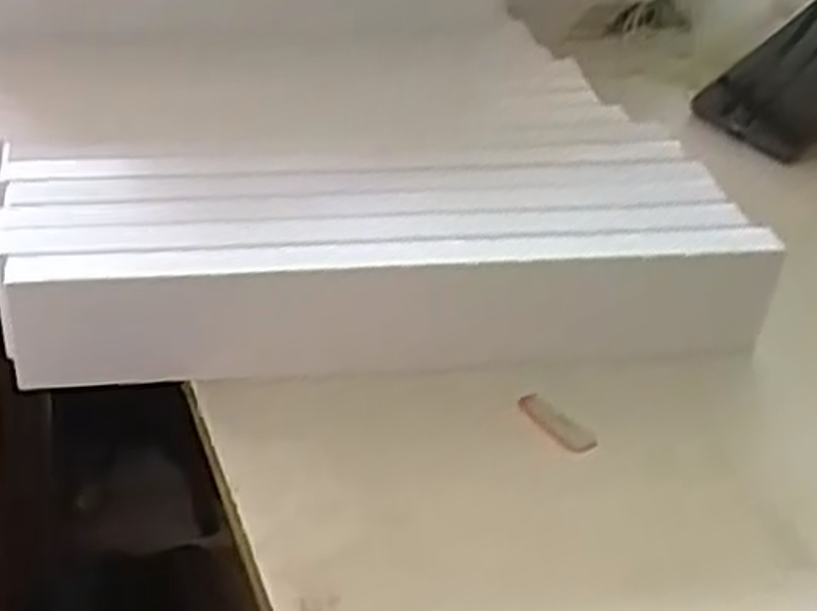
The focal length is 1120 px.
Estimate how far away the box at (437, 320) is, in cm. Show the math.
Endpoints: (7, 325), (772, 287)
Physical span ≈ 29.8 cm
Span in the image = √((772 - 7)² + (325 - 287)²) = 766 px
Distance = focal length × physical span / span in the image = 1120 × 29.8 / 766 = 43.6 cm
